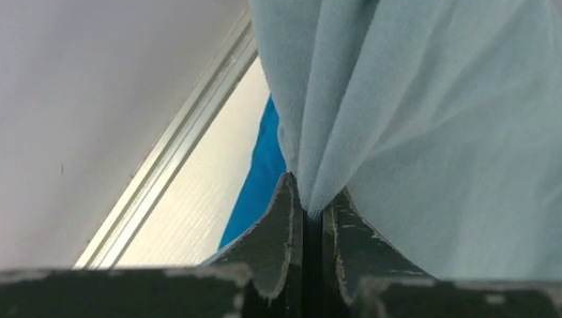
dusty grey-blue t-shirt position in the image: column 440, row 82
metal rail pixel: column 183, row 137
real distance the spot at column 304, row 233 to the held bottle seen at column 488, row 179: can't see any held bottle
